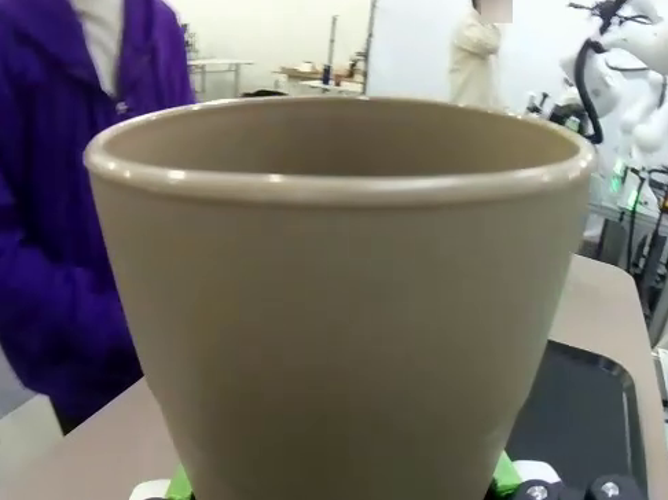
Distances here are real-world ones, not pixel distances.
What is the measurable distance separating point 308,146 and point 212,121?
2.4 cm

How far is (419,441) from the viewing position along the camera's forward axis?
6.3 centimetres

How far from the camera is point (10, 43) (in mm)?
465

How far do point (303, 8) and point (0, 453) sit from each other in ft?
15.898

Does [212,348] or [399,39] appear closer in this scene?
[212,348]

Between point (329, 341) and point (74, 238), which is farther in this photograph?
point (74, 238)

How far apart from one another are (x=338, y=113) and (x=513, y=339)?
2.67 inches

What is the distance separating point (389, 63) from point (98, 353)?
10.300 ft

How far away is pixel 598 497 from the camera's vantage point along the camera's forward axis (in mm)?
80

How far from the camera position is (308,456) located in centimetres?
6.3

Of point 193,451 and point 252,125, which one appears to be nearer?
point 193,451

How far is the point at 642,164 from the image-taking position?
6.911ft

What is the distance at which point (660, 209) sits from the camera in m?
1.989

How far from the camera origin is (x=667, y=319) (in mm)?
2030

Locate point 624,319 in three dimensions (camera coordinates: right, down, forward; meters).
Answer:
(0.496, 0.116, 0.745)

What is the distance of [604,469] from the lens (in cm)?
44.2

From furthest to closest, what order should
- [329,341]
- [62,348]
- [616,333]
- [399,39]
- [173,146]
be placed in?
[399,39]
[616,333]
[62,348]
[173,146]
[329,341]

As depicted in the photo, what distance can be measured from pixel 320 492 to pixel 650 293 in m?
2.698

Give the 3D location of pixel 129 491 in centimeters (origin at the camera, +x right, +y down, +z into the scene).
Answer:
(-18.3, 21.3, 38.2)

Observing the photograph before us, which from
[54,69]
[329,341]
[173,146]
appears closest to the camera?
[329,341]

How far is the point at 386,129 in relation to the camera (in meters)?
0.109

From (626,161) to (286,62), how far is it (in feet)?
12.089

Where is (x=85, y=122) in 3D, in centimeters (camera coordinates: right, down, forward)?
(-31.2, -16.1, 56.0)
